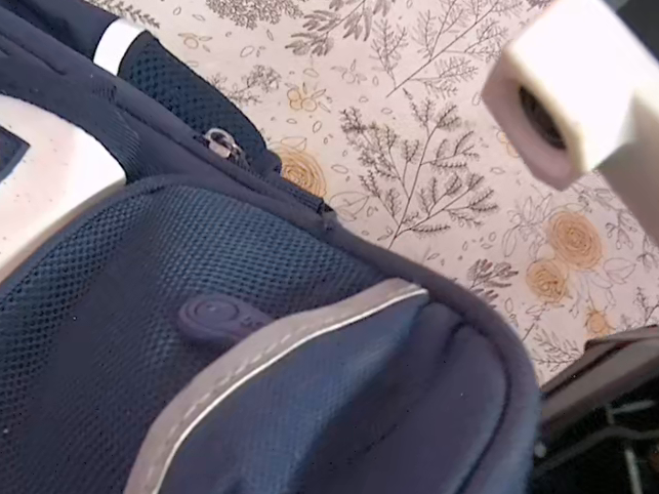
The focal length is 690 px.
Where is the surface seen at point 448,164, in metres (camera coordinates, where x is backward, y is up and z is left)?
(-0.434, 0.042, -0.070)

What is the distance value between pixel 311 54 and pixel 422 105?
0.243 feet

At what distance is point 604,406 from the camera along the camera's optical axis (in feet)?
0.465

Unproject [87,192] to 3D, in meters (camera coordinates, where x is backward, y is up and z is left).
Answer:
(-0.228, 0.015, 0.079)

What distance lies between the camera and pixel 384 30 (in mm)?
472

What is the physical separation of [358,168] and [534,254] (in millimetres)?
116

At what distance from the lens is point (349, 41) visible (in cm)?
45.6

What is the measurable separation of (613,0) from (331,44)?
1.025ft

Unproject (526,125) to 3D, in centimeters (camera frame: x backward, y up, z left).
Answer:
(-16.3, 2.3, -4.3)

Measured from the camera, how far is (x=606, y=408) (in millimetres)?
141

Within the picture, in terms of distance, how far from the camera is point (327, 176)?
0.396 m

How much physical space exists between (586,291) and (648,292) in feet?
0.159

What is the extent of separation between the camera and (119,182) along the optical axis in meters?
0.232

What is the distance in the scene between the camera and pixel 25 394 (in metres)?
0.179

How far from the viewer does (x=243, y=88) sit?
1.334ft

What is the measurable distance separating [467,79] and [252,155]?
230 millimetres

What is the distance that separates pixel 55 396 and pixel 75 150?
0.090 metres

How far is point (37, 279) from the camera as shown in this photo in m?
0.196
